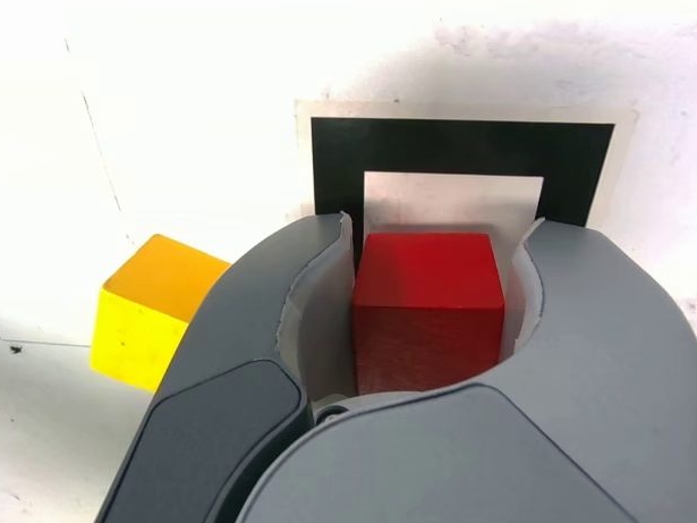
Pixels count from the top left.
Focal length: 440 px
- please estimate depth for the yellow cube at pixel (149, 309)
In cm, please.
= 14.5
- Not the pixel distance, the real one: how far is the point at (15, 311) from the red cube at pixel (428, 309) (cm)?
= 20.0
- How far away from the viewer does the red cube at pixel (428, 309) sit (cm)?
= 11.5
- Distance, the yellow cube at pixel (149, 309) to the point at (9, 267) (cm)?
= 9.7
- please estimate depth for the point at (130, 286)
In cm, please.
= 14.9
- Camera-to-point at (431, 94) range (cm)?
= 14.0
